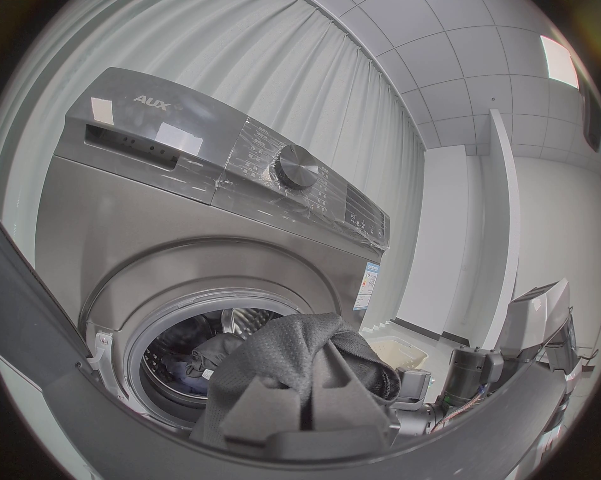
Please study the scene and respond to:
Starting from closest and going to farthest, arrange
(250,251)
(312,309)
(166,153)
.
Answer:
(166,153) → (250,251) → (312,309)

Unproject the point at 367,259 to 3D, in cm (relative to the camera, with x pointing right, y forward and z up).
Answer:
(14.4, 33.5, -4.3)

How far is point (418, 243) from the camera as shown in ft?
6.865

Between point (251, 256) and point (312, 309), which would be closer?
point (251, 256)

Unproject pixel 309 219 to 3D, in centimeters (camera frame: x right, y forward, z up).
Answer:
(1.3, 23.1, 2.9)

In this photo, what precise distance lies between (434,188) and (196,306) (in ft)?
9.903

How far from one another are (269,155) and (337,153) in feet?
3.209

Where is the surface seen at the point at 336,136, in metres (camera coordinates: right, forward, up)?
(0.236, 0.969, 0.695)

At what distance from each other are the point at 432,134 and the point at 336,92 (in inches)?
82.97

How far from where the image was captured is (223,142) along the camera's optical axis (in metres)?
0.150

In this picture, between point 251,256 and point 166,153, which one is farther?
point 251,256

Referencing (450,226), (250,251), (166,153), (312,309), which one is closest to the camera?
(166,153)

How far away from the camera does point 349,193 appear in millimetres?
281

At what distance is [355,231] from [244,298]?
0.211 metres

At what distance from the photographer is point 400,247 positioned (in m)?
1.753

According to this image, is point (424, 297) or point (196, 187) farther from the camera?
point (424, 297)

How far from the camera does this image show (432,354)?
3.869 feet

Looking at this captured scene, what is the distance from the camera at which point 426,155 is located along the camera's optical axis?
2196 millimetres

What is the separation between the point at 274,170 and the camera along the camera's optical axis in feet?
0.614

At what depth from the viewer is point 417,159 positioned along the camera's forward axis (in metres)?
1.969

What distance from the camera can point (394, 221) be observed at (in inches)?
61.68

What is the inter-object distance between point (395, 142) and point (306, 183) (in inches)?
76.17

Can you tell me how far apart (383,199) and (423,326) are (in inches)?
72.88
